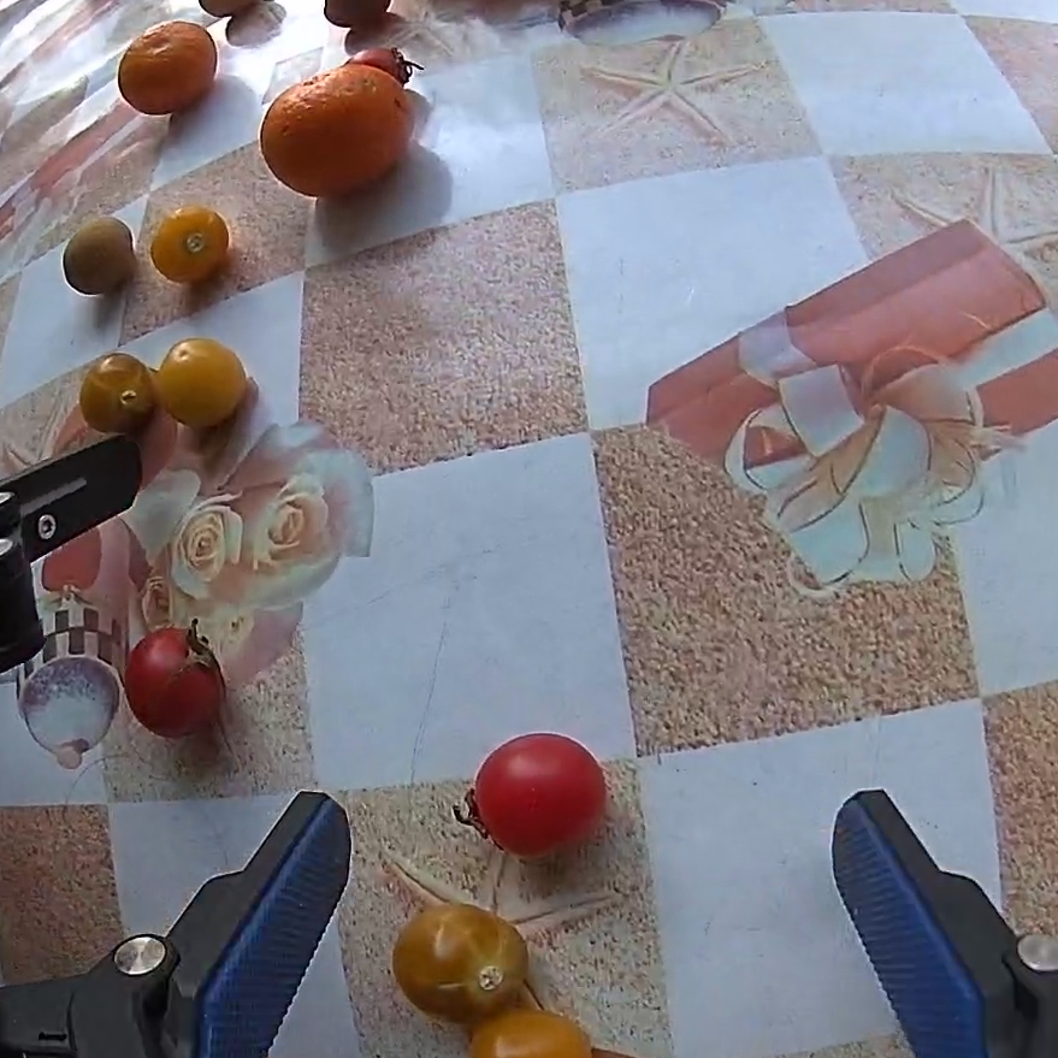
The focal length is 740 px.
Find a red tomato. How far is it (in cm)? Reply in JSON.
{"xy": [536, 795], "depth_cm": 11.8}
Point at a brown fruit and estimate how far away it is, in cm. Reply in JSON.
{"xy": [101, 261], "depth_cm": 16.3}
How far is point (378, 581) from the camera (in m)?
0.15
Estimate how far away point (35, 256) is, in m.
0.19
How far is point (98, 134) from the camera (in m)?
0.20
